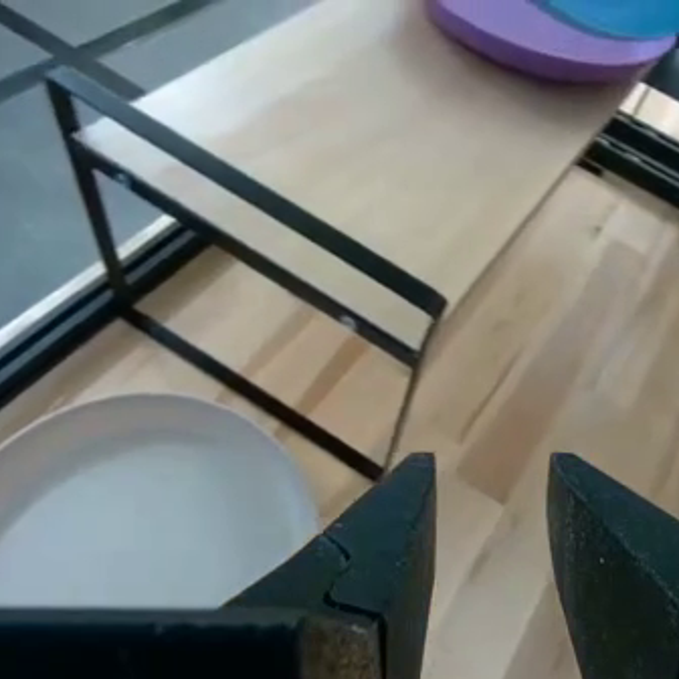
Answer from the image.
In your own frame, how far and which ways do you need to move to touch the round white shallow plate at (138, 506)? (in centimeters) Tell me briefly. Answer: You'd move 17.8 cm left, 13.8 cm down and 21.5 cm forward.
